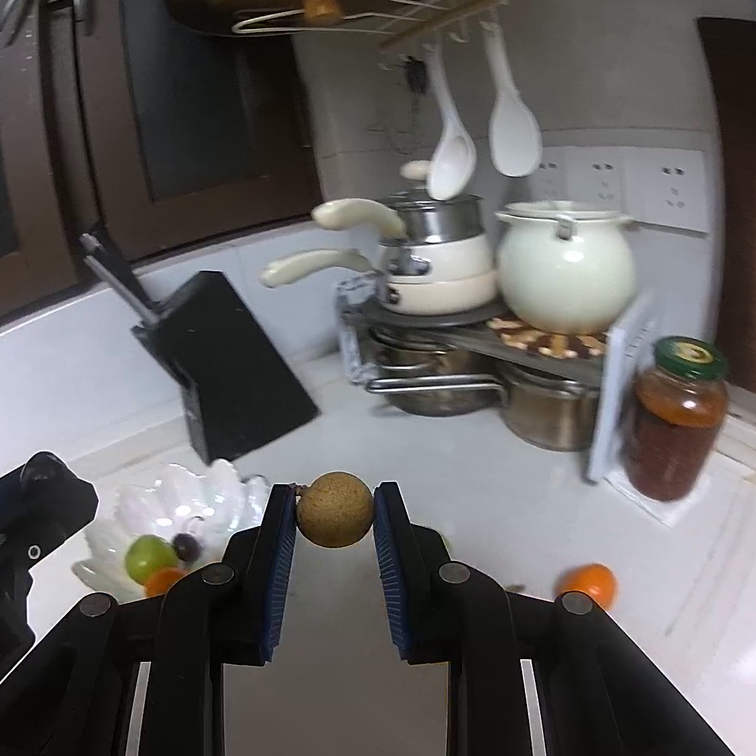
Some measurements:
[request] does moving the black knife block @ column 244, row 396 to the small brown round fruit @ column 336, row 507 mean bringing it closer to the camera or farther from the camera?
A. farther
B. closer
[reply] B
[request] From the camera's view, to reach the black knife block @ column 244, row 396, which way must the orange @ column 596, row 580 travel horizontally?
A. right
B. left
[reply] B
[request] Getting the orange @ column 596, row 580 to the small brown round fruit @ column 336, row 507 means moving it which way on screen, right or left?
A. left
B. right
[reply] A
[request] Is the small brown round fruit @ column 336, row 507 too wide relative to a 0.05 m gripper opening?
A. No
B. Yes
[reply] A
